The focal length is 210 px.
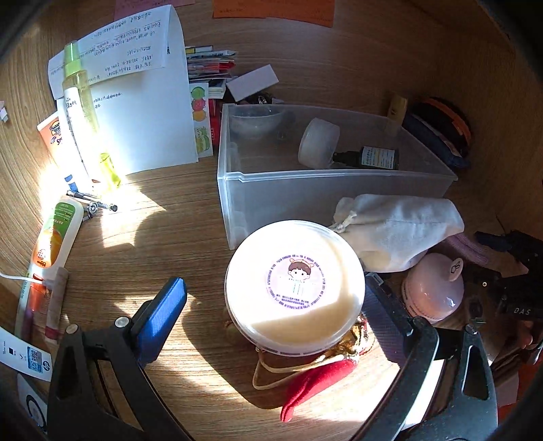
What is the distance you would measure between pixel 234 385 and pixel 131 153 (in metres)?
0.30

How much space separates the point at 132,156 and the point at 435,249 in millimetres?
393

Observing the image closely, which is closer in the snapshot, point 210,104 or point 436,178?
point 436,178

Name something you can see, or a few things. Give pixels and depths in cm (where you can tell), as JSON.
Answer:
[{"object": "round white tub", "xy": [295, 285]}, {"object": "white jar", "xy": [319, 142]}, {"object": "spray bottle", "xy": [79, 112]}, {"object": "red cloth pouch", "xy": [315, 383]}, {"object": "white cloth pouch", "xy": [400, 231], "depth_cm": 12.2}, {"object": "clear plastic bin", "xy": [305, 189]}]

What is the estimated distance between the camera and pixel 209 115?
0.806ft

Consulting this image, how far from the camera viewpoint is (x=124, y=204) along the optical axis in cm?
21.7

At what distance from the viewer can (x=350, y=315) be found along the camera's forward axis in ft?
0.27

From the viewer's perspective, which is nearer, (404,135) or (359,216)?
(359,216)

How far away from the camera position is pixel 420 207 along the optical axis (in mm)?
122

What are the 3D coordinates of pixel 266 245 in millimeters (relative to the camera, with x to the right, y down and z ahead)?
(-1, 11, 100)

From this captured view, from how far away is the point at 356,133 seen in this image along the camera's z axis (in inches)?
10.69

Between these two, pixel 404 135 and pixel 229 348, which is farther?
pixel 404 135

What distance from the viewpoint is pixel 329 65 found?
0.29m

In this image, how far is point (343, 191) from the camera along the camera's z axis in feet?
0.51

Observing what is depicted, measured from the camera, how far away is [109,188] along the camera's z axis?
229mm

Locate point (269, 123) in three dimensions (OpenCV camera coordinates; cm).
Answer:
(0.0, -13.3, 25.7)

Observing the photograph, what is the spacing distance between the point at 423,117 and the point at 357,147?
25.3 centimetres

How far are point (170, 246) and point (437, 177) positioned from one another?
275 millimetres
